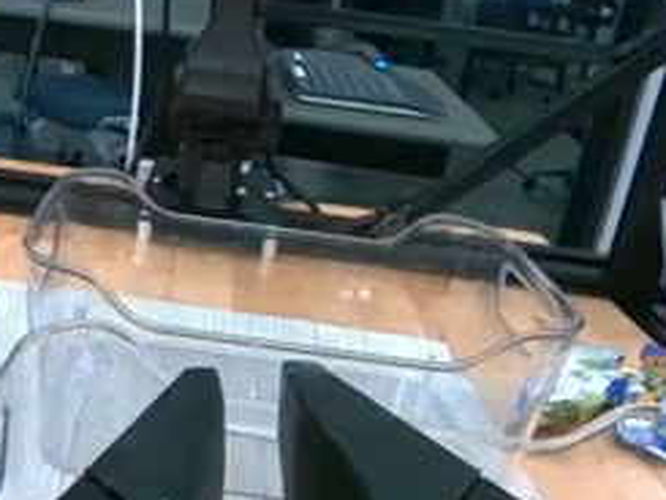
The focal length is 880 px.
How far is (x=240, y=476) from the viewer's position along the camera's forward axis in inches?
16.77

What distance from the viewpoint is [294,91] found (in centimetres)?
109.7

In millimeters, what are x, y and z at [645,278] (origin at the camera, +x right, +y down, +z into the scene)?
(250, 23, 797)

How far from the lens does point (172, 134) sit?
74.1 cm

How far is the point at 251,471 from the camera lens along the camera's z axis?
43.2cm

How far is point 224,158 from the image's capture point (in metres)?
0.734

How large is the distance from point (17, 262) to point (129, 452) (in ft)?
1.937

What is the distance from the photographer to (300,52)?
139.3cm

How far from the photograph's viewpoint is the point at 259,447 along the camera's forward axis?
1.482ft

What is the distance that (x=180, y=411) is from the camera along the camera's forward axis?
8.7 cm

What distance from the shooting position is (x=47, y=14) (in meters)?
0.991

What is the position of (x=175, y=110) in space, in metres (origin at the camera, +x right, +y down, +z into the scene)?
(-0.130, -0.115, 0.712)

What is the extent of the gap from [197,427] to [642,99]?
812 millimetres

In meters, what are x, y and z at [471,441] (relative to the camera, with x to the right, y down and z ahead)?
(0.072, 0.105, 0.507)
